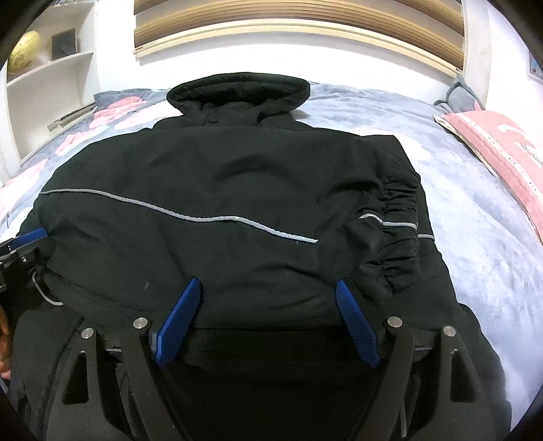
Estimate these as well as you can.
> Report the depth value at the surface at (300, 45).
24.3 inches
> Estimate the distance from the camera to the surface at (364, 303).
3.3 inches
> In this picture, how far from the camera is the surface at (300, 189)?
6.2 inches
